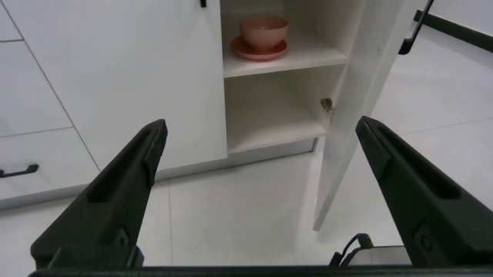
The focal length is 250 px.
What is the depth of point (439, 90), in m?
1.375
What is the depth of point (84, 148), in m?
0.673
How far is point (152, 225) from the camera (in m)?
0.764
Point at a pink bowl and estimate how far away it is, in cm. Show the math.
Pixel: (260, 38)
Edge pixels: (242, 33), (286, 33)
Size in pixels = 286 - 242 = 44 px
True size ≈ 12.3 cm
Depth = focal length × true size / size in pixels = 250 × 12.3 / 44 = 69.9 cm
